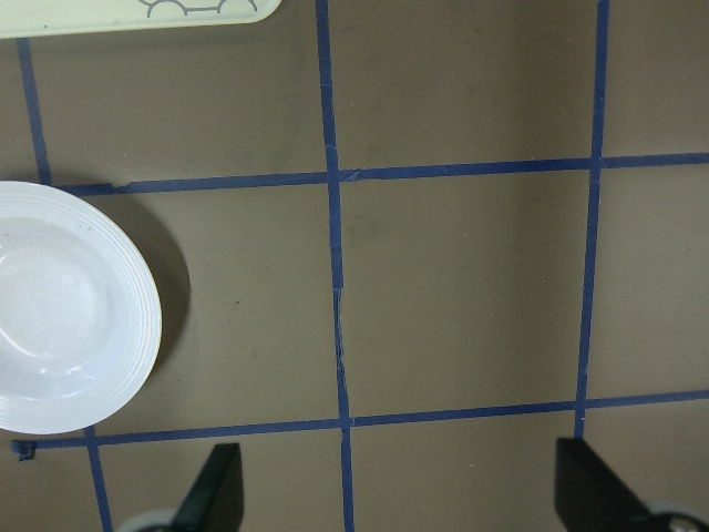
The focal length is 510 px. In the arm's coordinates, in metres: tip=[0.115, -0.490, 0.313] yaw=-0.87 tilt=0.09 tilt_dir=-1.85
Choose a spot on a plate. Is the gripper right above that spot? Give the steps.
Plate: at (67, 321)
Spot straight below the gripper: (353, 271)
Gap right in the image ≈ -0.260 m
Gap up in the image ≈ -0.038 m
Image right, in the arm's axes = (cos(yaw), sin(yaw)) = (cos(-0.87), sin(-0.87)) = (0.645, -0.764)
Image up, in the arm's axes = (-sin(yaw), cos(yaw)) = (0.764, 0.645)
Move = gap right × image right + gap up × image up = -0.260 × (0.645, -0.764) + (-0.038) × (0.764, 0.645) = (-0.197, 0.174) m
Goal = tip + move = (0.115, -0.490) + (-0.197, 0.174) = (-0.082, -0.316) m
Length of the move = √((-0.197)² + 0.174²) = 0.263 m
Lined up (within 0.02 m)? 0.263 ≥ 0.02, so no
